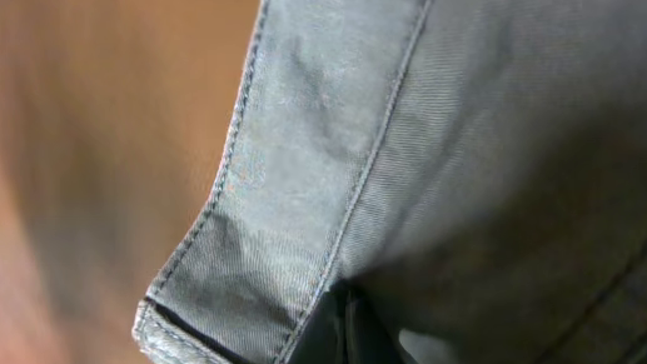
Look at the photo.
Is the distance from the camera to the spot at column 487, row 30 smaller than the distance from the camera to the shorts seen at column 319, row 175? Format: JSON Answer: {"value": true}
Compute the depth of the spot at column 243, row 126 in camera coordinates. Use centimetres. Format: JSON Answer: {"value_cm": 11.3}
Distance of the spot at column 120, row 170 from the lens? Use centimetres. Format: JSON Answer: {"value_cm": 15.7}
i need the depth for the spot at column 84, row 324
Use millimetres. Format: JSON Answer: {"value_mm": 202}
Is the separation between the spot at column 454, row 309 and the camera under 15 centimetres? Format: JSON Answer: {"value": true}
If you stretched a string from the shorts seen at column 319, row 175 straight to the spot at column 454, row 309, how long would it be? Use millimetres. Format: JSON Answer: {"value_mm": 45}
